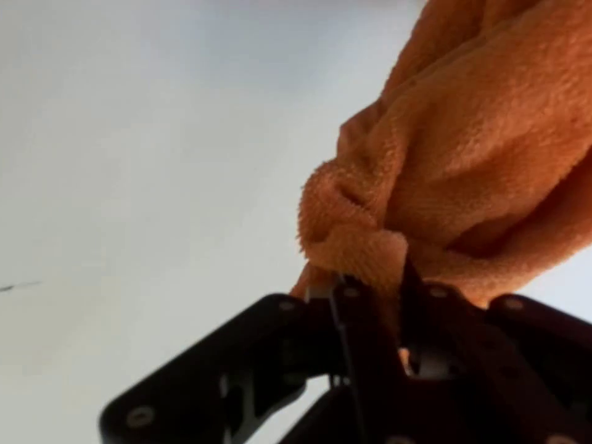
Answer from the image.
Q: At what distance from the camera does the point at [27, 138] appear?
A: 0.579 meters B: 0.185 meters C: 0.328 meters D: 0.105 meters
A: C
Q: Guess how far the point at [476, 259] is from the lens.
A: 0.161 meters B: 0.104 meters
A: A
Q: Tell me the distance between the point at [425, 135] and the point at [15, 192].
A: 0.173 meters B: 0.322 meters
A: B
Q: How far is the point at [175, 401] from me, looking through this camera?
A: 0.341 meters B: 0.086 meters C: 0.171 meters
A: B
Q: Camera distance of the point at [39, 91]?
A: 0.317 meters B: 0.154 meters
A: A
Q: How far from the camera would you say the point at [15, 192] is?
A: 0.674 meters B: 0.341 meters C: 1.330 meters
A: B
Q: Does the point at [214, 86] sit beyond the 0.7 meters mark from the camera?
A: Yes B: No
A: B
